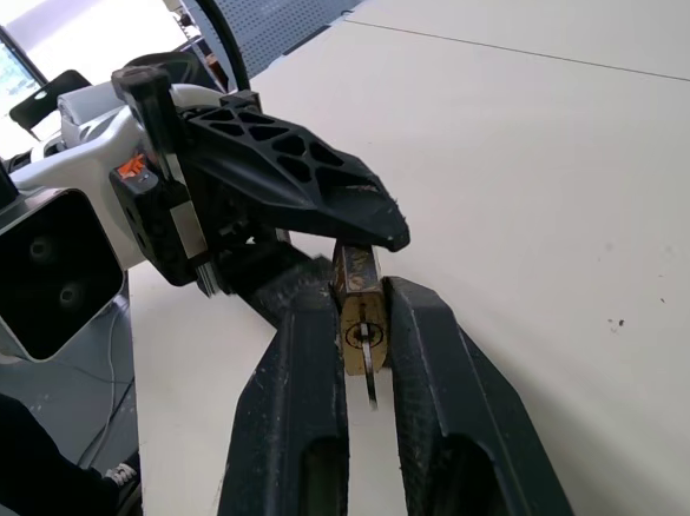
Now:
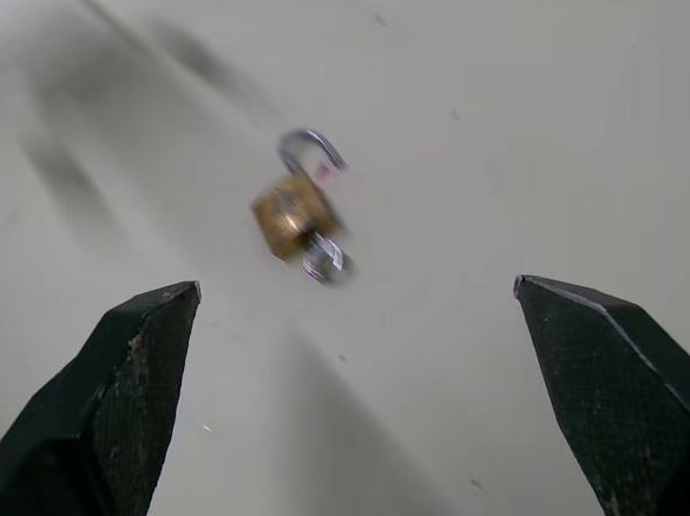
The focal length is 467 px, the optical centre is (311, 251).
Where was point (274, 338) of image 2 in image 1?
out of view
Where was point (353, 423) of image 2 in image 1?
out of view
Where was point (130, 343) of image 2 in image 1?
on the gripper
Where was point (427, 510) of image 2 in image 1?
out of view
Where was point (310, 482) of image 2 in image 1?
out of view
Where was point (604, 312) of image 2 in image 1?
on the gripper
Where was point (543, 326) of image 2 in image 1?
on the gripper
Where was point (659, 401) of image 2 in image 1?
on the gripper
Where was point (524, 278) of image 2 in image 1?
on the gripper
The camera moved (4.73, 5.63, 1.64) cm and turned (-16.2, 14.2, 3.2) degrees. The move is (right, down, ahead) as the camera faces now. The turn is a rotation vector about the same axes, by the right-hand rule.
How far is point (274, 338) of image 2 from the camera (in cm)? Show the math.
Match in image 1: out of view, so can't triangulate
Estimated depth ≈ 15.0 cm
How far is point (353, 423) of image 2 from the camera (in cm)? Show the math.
Match in image 1: out of view, so can't triangulate
Estimated depth ≈ 13.1 cm
